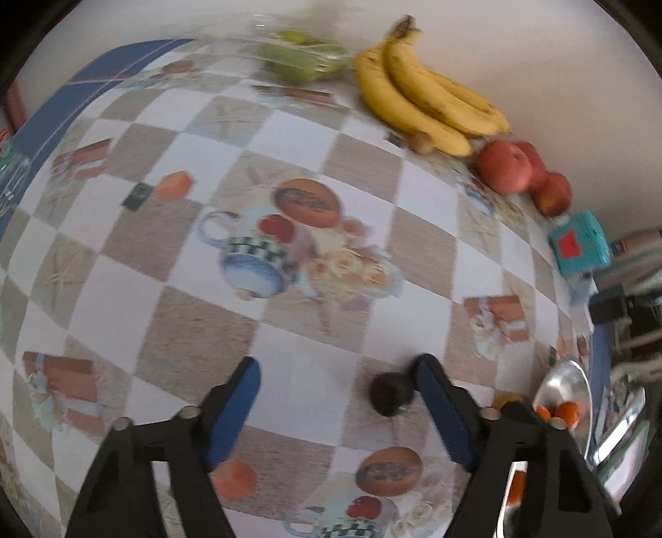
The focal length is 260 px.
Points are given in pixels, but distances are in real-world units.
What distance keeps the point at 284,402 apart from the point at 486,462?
4.52 inches

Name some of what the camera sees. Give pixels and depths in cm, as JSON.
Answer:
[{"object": "dark fruit", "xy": [389, 393], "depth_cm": 13.2}]

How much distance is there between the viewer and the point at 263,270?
0.520ft

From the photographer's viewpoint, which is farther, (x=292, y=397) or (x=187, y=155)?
(x=187, y=155)

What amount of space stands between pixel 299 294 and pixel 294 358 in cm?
3.9

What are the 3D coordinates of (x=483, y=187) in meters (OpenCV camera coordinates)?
(0.184, -0.103, 0.265)

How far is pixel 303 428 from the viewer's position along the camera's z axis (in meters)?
0.13

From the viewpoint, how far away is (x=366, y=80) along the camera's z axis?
0.735 feet

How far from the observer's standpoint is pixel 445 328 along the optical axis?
0.18 meters

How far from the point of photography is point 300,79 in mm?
234

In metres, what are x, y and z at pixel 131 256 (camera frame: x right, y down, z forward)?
(-0.134, -0.011, 0.136)

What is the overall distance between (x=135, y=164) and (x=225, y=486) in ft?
0.80

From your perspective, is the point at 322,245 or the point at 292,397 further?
the point at 322,245

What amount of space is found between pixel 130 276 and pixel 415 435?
8.66 inches

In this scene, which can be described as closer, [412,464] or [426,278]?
[412,464]

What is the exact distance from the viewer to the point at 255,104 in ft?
0.69

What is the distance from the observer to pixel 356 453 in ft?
0.43

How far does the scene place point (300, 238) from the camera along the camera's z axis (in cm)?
17.3
